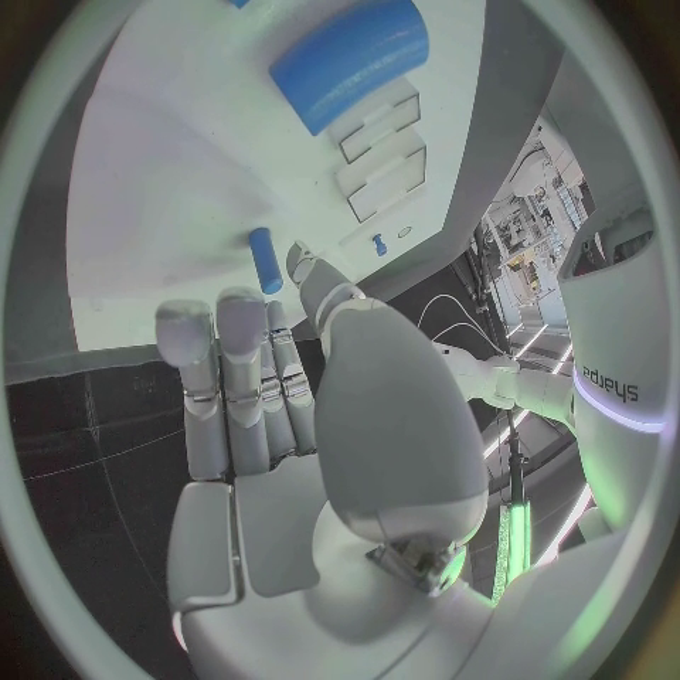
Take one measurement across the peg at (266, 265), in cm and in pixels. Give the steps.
Physical size ≈ 4.4 cm
Endpoints: (256, 228), (274, 294)
Size in the image = √((274 - 256)² + (294 - 228)²) = 68 px
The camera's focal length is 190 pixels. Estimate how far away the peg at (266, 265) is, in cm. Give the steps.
Distance from the camera = focal length · physical size / size in the image = 190 · 4.4 / 68 = 12.3 cm
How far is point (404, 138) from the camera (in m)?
0.10
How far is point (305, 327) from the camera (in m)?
0.51
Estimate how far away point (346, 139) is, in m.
0.09
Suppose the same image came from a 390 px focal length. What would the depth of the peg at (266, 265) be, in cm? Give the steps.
Distance from the camera = focal length · physical size / size in the image = 390 · 4.4 / 68 = 25.2 cm
